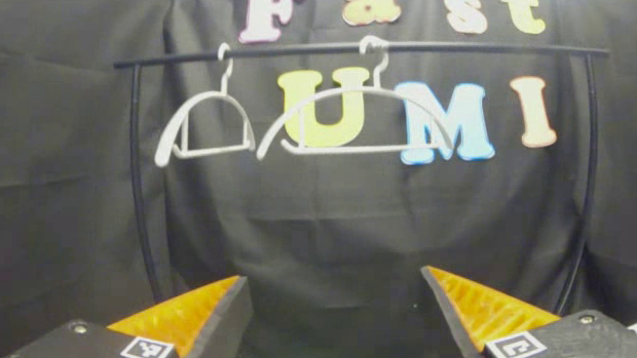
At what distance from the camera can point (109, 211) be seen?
102.2cm

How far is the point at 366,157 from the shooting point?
1.087 metres

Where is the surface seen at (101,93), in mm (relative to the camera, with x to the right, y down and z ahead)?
(-800, -303, 972)

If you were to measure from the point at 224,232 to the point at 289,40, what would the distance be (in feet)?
2.908

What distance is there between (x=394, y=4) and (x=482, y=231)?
1062mm

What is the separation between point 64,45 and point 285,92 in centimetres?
85.2

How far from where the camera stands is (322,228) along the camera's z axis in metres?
1.097

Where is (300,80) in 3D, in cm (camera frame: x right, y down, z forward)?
(-6.9, -41.3, 116.4)

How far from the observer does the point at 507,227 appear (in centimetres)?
104.3

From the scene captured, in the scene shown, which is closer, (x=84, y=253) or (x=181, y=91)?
(x=84, y=253)

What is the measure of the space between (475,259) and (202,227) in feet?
3.239

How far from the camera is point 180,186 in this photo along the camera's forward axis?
1.214 m

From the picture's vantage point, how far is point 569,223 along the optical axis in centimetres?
100.5

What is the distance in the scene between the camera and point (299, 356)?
111.5 cm

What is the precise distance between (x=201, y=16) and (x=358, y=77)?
0.795m

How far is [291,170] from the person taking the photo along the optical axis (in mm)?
1126

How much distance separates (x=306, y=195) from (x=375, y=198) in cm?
22.9

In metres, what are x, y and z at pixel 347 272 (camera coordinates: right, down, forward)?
(0.096, 0.367, 1.082)

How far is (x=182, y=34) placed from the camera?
122.2cm

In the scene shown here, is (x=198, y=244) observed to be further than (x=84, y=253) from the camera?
Yes
